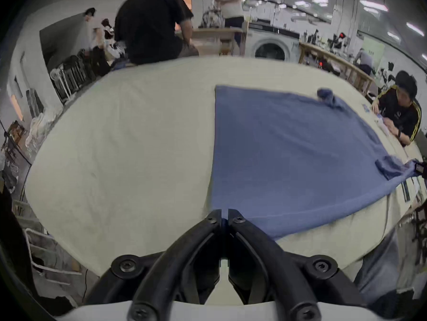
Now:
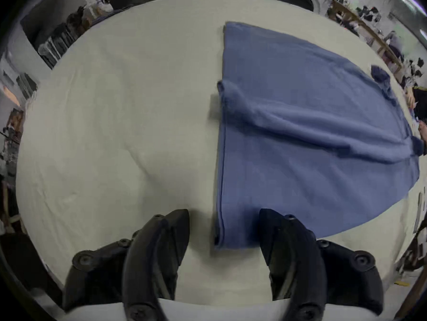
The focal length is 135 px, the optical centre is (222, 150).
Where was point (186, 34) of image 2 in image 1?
[195, 91]
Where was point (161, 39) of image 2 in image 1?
[182, 93]
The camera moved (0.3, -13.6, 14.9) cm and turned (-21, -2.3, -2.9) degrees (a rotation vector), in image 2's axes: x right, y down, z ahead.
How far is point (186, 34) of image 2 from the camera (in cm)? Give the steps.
Match in image 1: (195, 91)
Lens distortion: too large to triangulate
Estimated depth ~ 17.6 cm
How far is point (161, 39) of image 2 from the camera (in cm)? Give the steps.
Match in image 1: (182, 93)
Lens distortion: too large to triangulate
Estimated depth ~ 17.2 cm
